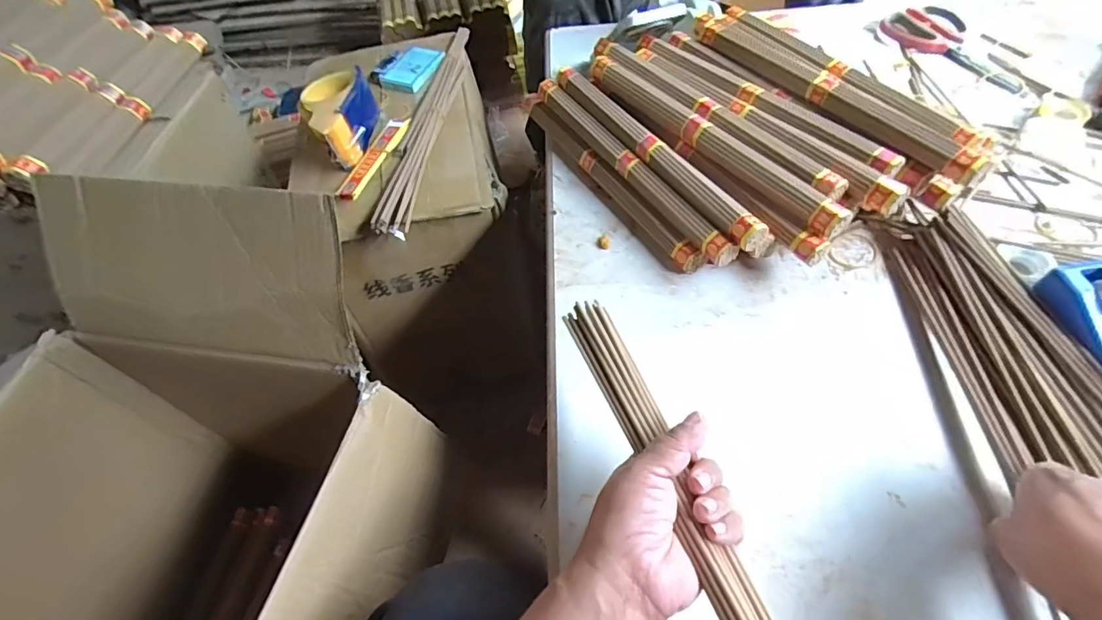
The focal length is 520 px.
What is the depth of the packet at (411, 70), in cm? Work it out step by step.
Edge pixels: (378, 71), (436, 71)
True size ≈ 8.6 cm
Apparent size = 436 − 378 = 58 px
Depth = focal length × true size ÷ apparent size = 520 × 8.6 ÷ 58 = 77.1 cm
